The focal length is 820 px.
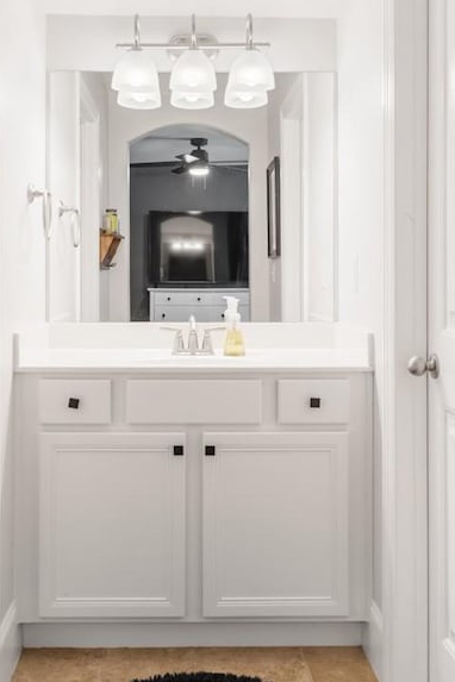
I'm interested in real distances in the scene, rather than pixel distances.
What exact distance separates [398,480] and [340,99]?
1380 millimetres

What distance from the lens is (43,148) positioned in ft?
9.20

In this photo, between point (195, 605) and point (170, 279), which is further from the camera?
point (170, 279)

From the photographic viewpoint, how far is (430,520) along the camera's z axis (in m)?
2.22

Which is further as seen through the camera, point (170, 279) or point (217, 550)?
point (170, 279)

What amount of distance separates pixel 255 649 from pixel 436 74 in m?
1.77

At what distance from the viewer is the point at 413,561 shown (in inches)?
88.6

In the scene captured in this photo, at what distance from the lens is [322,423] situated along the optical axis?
8.27ft

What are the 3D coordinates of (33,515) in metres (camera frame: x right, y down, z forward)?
(-0.58, 0.52, 2.51)

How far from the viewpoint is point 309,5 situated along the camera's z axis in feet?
9.30

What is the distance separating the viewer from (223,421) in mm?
2507

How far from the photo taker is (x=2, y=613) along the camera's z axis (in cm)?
235

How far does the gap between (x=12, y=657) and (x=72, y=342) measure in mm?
1055

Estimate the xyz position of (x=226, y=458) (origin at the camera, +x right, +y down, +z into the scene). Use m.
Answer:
(0.00, 0.35, 2.52)

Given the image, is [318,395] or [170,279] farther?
[170,279]

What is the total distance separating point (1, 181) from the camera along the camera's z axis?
86.3 inches

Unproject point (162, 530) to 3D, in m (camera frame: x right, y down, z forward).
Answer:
(-0.20, 0.56, 2.53)

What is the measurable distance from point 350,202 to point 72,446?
119cm

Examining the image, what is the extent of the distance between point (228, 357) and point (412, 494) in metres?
0.83

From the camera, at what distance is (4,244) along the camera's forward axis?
7.31 feet

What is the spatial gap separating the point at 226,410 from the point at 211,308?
2.09 feet
